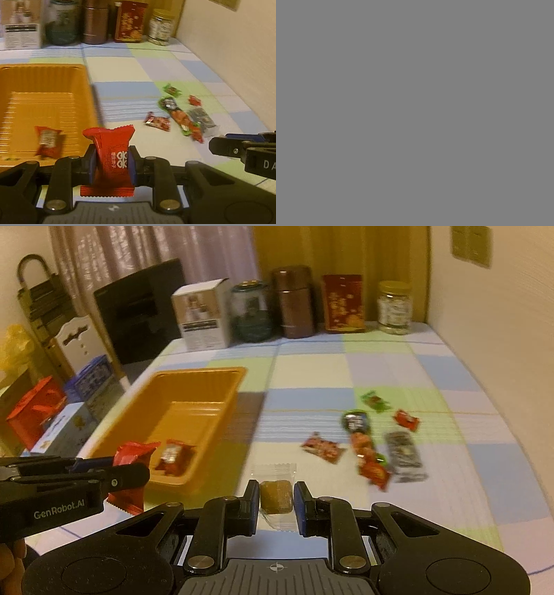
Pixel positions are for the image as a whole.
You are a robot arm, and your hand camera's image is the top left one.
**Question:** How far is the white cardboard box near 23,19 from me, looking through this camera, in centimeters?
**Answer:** 47.9

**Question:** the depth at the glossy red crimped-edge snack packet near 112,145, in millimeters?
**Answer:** 149

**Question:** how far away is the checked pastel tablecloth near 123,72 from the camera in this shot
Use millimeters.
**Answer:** 556

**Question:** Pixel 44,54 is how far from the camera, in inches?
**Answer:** 21.5

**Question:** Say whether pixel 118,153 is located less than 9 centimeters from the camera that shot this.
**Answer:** no

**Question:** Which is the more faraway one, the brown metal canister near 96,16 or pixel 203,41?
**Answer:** pixel 203,41

